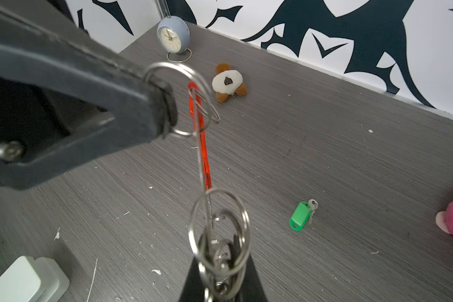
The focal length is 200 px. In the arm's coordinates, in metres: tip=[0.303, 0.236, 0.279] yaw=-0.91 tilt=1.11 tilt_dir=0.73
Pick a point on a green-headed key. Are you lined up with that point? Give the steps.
Green-headed key: pixel (301, 220)
Spot straight below the gripper: (246, 276)
Offset right in the picture ≈ 0.095 m
Offset up in the picture ≈ 0.070 m
Picture right, in the arm's axes = (cos(yaw), sin(yaw)) = (cos(-0.91), sin(-0.91)) = (0.614, -0.790)
Picture up, in the arm's axes = (-sin(yaw), cos(yaw)) = (0.790, 0.614)
Move = offset right * picture right + offset up * picture up = 0.095 * (0.614, -0.790) + 0.070 * (0.790, 0.614) = (0.114, -0.032) m
Target = tip + move = (0.303, 0.236) + (0.114, -0.032) = (0.417, 0.204) m
Distance to move = sqrt(0.114^2 + (-0.032)^2) = 0.118 m
Lined up (within 0.02 m)? 0.118 >= 0.02, so no
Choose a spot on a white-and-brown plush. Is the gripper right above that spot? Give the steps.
White-and-brown plush: pixel (229, 84)
Spot straight below the gripper: (246, 276)
Offset right in the picture ≈ -0.015 m
Offset up in the picture ≈ 0.355 m
Picture right, in the arm's axes = (cos(yaw), sin(yaw)) = (cos(-0.91), sin(-0.91)) = (0.614, -0.790)
Picture up, in the arm's axes = (-sin(yaw), cos(yaw)) = (0.790, 0.614)
Move = offset right * picture right + offset up * picture up = -0.015 * (0.614, -0.790) + 0.355 * (0.790, 0.614) = (0.271, 0.230) m
Target = tip + move = (0.303, 0.236) + (0.271, 0.230) = (0.574, 0.466) m
Distance to move = sqrt(0.271^2 + 0.230^2) = 0.355 m
Lined up (within 0.02 m)? 0.355 >= 0.02, so no
